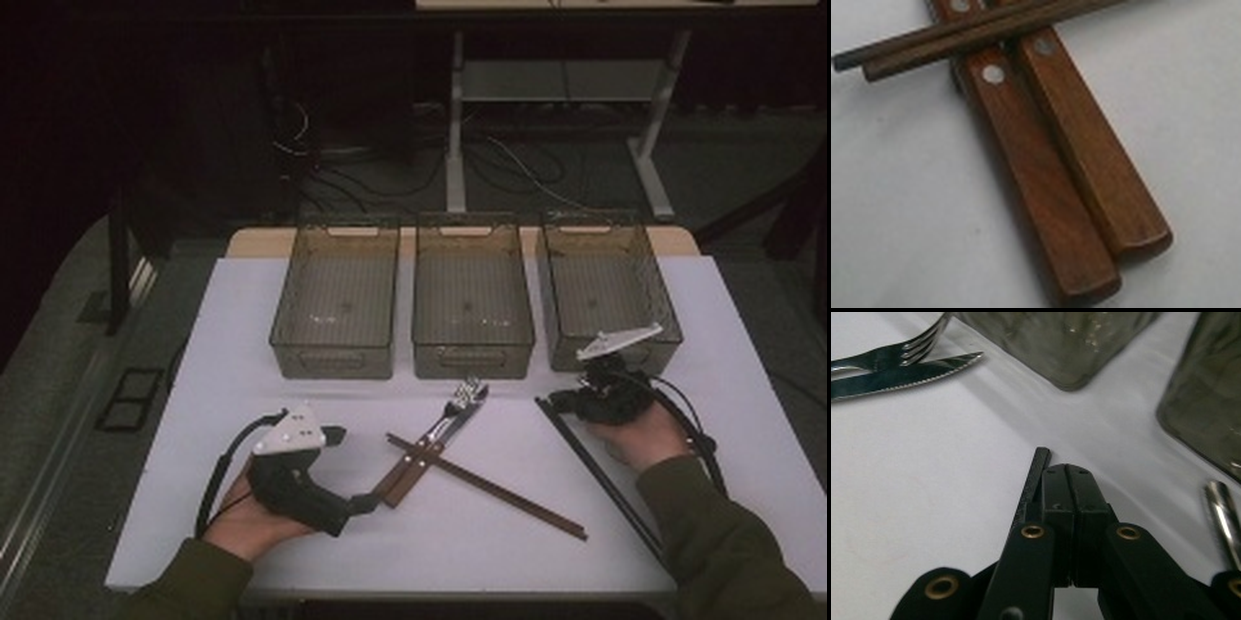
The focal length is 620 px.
- Depth estimate for point (x=1211, y=46), please. [cm]
- 19.9 cm
- Does point (x=954, y=210) fall at a range of less than 10 cm from the camera?
- no
- Range to point (x=905, y=43)? [cm]
- 15.3 cm
- What's the distance to point (x=954, y=119) from the camera position? [cm]
- 16.3 cm
- From the camera, how far is point (x=1236, y=12)? [cm]
- 21.1 cm
